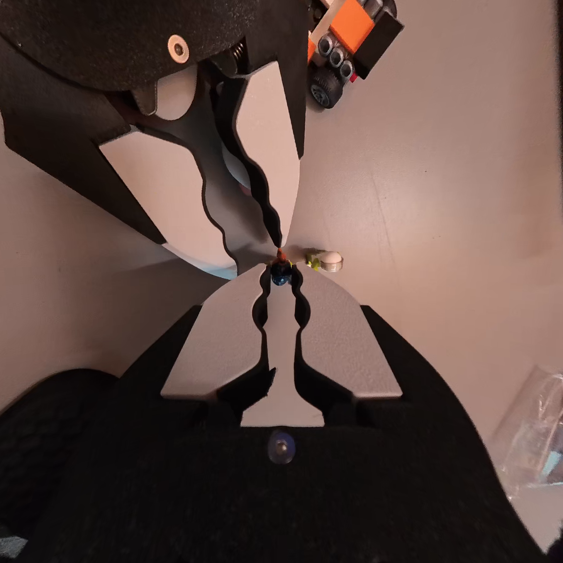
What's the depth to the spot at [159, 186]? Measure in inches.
3.5 in
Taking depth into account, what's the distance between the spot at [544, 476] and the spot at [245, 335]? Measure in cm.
40.0 cm
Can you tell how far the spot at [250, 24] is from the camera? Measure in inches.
2.9 in
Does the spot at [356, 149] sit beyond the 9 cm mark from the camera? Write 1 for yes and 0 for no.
1
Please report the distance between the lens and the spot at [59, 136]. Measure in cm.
6.8 cm
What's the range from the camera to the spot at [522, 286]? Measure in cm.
21.1 cm
